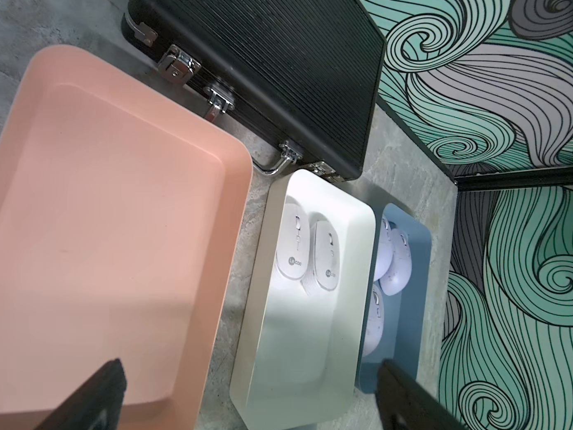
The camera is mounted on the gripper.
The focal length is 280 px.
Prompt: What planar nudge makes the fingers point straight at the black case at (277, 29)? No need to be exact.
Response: right: 0.03 meters; up: 0.12 meters

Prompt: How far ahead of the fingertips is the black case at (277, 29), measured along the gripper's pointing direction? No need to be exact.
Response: 0.26 meters

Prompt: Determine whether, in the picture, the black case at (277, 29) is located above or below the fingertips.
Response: above

